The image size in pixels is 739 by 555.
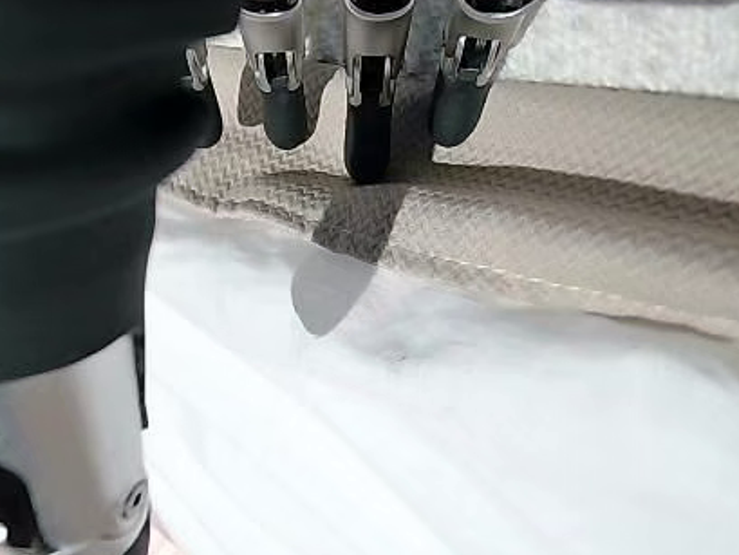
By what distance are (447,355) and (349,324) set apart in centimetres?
3.1

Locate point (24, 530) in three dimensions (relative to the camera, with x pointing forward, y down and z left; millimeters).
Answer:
(65, 31, 42)

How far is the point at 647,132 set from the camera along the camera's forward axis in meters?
0.132

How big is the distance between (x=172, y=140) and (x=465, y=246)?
0.323ft

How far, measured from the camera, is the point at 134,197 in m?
0.056

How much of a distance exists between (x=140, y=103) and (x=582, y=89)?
0.111 m

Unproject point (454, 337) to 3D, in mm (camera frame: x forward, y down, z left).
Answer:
(153, 16, -22)

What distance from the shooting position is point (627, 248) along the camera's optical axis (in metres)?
0.130

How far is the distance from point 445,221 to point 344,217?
0.029 meters

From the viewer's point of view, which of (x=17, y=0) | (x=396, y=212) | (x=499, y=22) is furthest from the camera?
(x=396, y=212)

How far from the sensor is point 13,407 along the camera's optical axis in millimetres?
57

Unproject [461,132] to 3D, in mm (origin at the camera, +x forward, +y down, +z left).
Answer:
(144, -35, -22)

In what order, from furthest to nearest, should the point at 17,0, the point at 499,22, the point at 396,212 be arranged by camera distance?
the point at 396,212 → the point at 499,22 → the point at 17,0

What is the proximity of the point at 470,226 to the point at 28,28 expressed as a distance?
0.377ft

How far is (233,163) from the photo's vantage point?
0.578 feet

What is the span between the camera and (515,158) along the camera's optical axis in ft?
0.471

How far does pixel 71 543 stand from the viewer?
0.223 feet

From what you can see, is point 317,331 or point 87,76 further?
point 317,331

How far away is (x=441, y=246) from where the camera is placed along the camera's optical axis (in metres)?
0.148

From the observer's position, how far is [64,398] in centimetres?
5.9

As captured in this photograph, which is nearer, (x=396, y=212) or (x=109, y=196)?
(x=109, y=196)

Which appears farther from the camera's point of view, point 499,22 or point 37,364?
point 499,22

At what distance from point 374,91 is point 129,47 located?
0.331 feet
